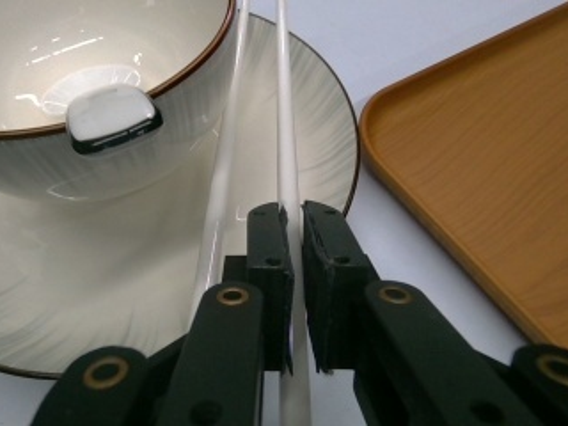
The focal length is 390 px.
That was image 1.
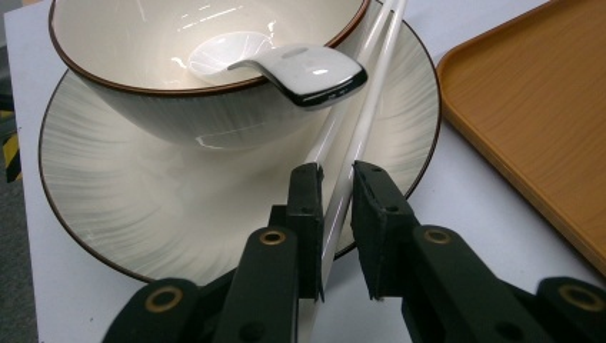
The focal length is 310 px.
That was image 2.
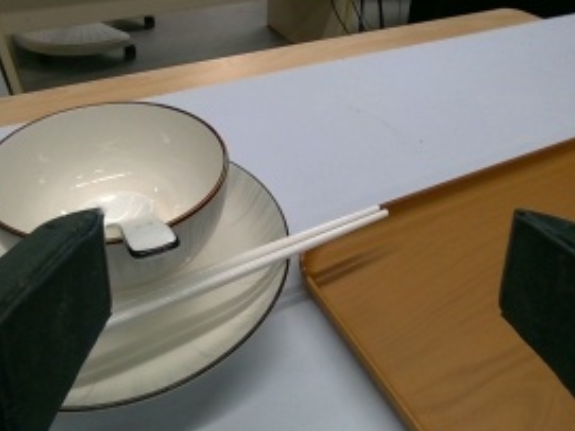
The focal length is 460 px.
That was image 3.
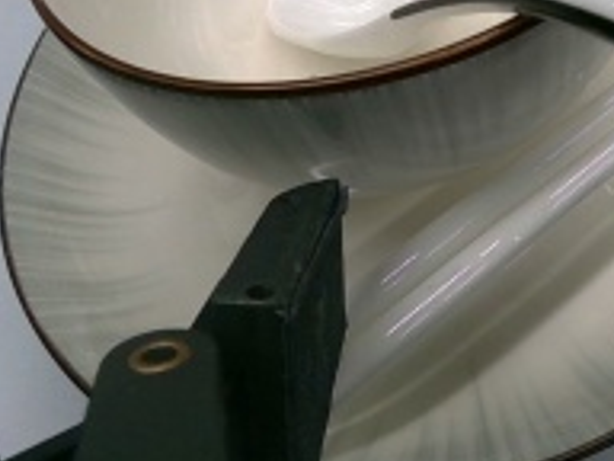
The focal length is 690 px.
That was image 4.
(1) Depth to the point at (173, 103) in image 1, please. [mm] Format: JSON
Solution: {"result_mm": 100}
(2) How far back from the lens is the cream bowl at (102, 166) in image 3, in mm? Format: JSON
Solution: {"result_mm": 239}
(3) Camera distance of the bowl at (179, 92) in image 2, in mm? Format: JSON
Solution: {"result_mm": 82}
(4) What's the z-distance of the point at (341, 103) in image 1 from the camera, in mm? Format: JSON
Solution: {"result_mm": 158}
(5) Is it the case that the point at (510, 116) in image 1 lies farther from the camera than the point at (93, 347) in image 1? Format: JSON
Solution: {"result": true}
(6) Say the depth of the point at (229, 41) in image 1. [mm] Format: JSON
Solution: {"result_mm": 113}
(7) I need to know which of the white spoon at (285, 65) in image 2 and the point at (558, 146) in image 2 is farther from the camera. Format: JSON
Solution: {"result": "point at (558, 146) in image 2"}
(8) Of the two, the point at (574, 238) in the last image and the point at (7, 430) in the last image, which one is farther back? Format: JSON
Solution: {"result": "point at (7, 430) in the last image"}
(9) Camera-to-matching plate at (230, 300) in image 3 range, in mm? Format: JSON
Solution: {"result_mm": 234}
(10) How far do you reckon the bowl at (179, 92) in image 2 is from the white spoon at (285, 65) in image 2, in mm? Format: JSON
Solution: {"result_mm": 32}
